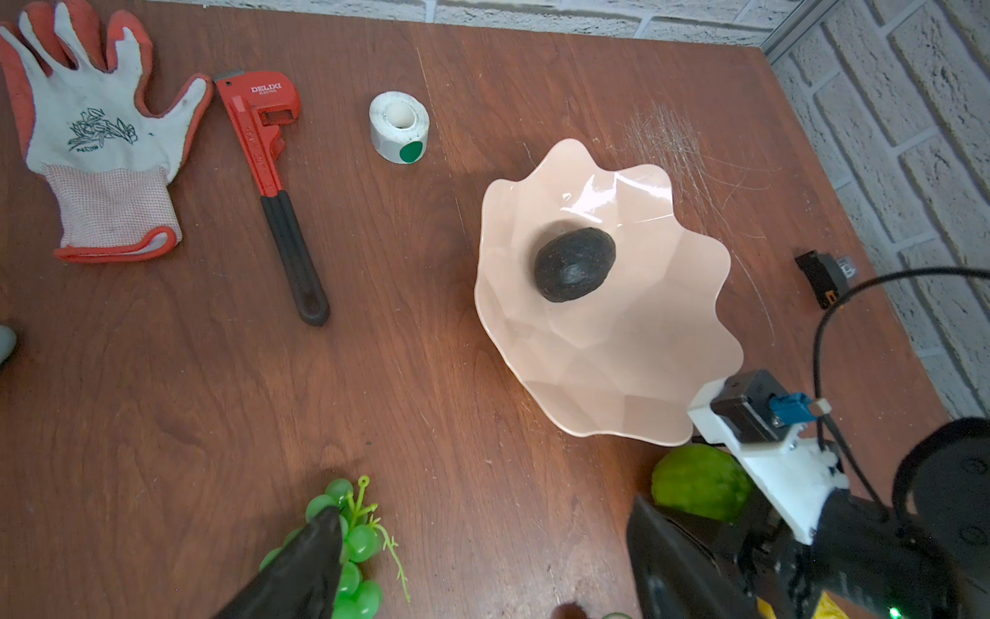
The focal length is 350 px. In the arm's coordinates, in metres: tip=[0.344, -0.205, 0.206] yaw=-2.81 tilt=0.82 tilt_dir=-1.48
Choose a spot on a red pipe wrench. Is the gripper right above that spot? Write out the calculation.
Red pipe wrench: pixel (267, 161)
Spot straight below the gripper: (423, 472)
Gap right in the picture ≈ -0.143 m
Gap up in the picture ≈ 0.234 m
Picture right, in the arm's axes = (cos(yaw), sin(yaw)) = (cos(-2.81), sin(-2.81)) = (-0.946, -0.326)
Picture up, in the arm's axes = (-sin(yaw), cos(yaw)) = (0.326, -0.946)
Move = gap right × picture right + gap up × picture up = -0.143 × (-0.946, -0.326) + 0.234 × (0.326, -0.946) = (0.212, -0.175) m
Target = tip + move = (0.344, -0.205) + (0.212, -0.175) = (0.556, -0.380) m
Distance to move = √(0.212² + (-0.175)²) = 0.275 m
Lined up (within 0.02 m)? 0.275 ≥ 0.02, so no
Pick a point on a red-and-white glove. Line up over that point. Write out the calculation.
Red-and-white glove: pixel (101, 134)
Spot straight below the gripper: (423, 472)
Gap right in the picture ≈ -0.257 m
Gap up in the picture ≈ 0.233 m
Picture right, in the arm's axes = (cos(yaw), sin(yaw)) = (cos(-2.81), sin(-2.81)) = (-0.946, -0.326)
Picture up, in the arm's axes = (-sin(yaw), cos(yaw)) = (0.326, -0.946)
Move = gap right × picture right + gap up × picture up = -0.257 × (-0.946, -0.326) + 0.233 × (0.326, -0.946) = (0.319, -0.137) m
Target = tip + move = (0.344, -0.205) + (0.319, -0.137) = (0.663, -0.342) m
Distance to move = √(0.319² + (-0.137)²) = 0.347 m
Lined up to begin with (within 0.02 m)? 0.347 ≥ 0.02, so no
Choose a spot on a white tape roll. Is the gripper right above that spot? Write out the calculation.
White tape roll: pixel (398, 125)
Spot straight below the gripper: (423, 472)
Gap right in the picture ≈ -0.039 m
Gap up in the picture ≈ 0.294 m
Picture right, in the arm's axes = (cos(yaw), sin(yaw)) = (cos(-2.81), sin(-2.81)) = (-0.946, -0.326)
Picture up, in the arm's axes = (-sin(yaw), cos(yaw)) = (0.326, -0.946)
Move = gap right × picture right + gap up × picture up = -0.039 × (-0.946, -0.326) + 0.294 × (0.326, -0.946) = (0.133, -0.265) m
Target = tip + move = (0.344, -0.205) + (0.133, -0.265) = (0.477, -0.470) m
Distance to move = √(0.133² + (-0.265)²) = 0.297 m
Lined up (within 0.02 m)? 0.297 ≥ 0.02, so no
